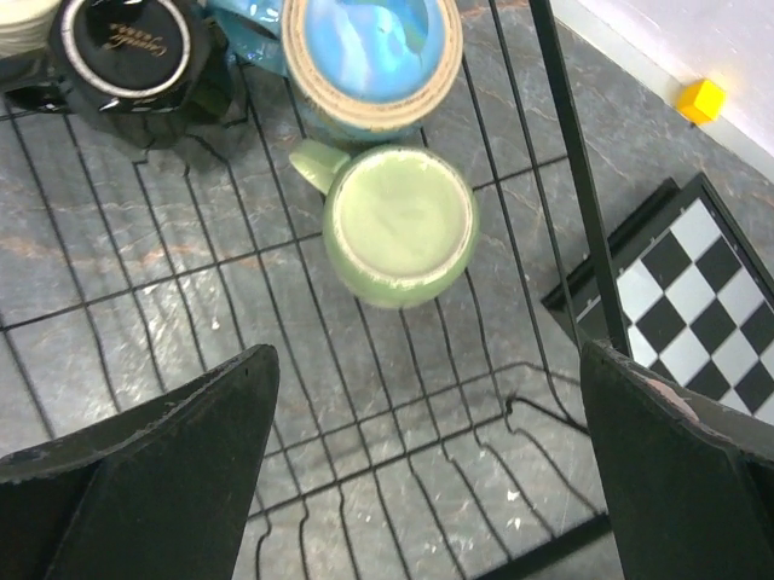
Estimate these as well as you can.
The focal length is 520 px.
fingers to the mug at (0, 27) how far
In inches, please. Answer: The distance from the fingertips to the mug at (0, 27) is 9.6 in.
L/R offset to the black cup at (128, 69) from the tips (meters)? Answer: Taken left-right from the claw, the black cup at (128, 69) is located 0.124 m left.
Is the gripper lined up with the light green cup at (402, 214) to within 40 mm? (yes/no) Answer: no
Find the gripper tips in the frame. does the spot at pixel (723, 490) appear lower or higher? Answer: The spot at pixel (723, 490) is lower in the frame.
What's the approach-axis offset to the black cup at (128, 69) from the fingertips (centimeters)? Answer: For the fingertips to be even with the black cup at (128, 69), the arm must advance 12.8 cm.
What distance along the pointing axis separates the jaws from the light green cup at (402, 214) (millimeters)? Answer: Only counting the approach direction, the light green cup at (402, 214) is forward of the fingertip plane by 119 mm.
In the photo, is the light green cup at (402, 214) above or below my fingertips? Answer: In the photo, the light green cup at (402, 214) is above the fingertips.
